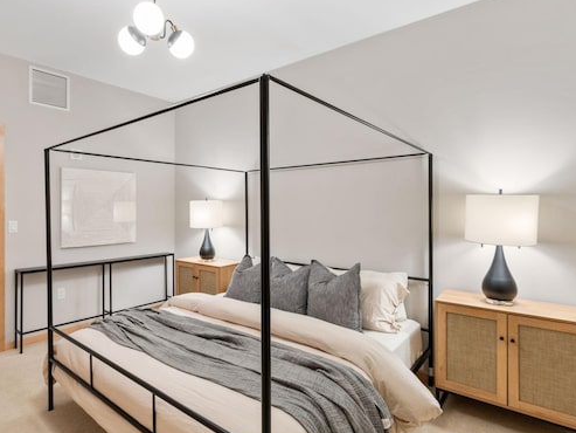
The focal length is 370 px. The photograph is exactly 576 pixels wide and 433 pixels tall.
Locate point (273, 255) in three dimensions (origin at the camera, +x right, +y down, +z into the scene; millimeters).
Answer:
(-153, 390, 3703)

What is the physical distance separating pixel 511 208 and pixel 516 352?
0.84m

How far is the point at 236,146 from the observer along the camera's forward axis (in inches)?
160

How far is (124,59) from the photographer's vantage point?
3350 mm

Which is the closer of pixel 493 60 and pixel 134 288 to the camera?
pixel 493 60

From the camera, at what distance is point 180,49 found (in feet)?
7.13

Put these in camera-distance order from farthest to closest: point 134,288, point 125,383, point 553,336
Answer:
point 134,288 → point 553,336 → point 125,383

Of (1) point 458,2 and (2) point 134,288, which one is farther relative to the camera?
(2) point 134,288

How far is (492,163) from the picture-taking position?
2.67 m

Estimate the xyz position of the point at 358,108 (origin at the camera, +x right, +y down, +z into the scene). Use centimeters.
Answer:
(60, -94, 322)

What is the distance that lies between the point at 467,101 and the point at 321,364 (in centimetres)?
211

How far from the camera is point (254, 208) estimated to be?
395cm

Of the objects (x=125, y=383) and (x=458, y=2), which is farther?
(x=458, y=2)

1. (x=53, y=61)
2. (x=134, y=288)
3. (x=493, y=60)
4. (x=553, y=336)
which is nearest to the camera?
(x=553, y=336)

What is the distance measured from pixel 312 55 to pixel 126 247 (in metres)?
2.97

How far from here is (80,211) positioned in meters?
3.80

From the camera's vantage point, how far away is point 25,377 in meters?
2.80

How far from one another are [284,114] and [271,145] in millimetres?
339

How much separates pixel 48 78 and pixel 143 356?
10.1 feet

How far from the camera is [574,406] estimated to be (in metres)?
2.16

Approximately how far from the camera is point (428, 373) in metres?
2.89

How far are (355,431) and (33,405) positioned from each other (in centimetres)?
222

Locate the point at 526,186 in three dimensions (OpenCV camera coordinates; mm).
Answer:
(1566, -201, 2556)
